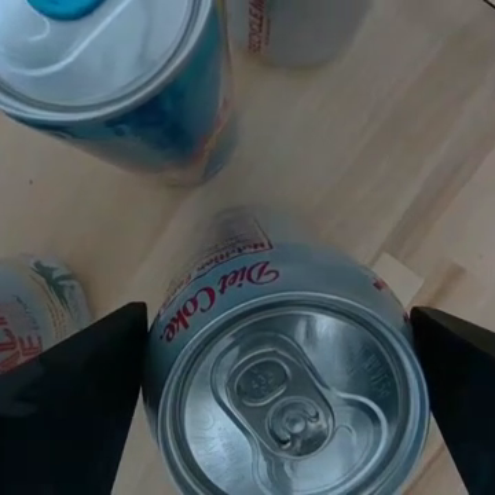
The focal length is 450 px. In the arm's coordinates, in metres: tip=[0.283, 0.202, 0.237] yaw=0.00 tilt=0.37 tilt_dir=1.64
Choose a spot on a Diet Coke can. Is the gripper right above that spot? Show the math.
Diet Coke can: at (282, 399)
Spot straight below the gripper: (291, 329)
Gap right in the image ≈ -0.003 m
Gap up in the image ≈ -0.010 m
Image right, in the arm's axes = (cos(yaw), sin(yaw)) = (cos(0.00), sin(0.00)) = (1.000, 0.000)
Image up, in the arm's axes = (-sin(yaw), cos(yaw)) = (0.000, 1.000)
Move = gap right * image right + gap up * image up = -0.003 * (1.000, 0.000) + (-0.010) * (0.000, 1.000) = (-0.003, -0.010) m
Target = tip + move = (0.283, 0.202) + (-0.003, -0.010) = (0.280, 0.192) m
Distance to move = sqrt((-0.003)^2 + (-0.010)^2) = 0.010 m
Lined up (within 0.02 m)? 0.010 < 0.02, so yes
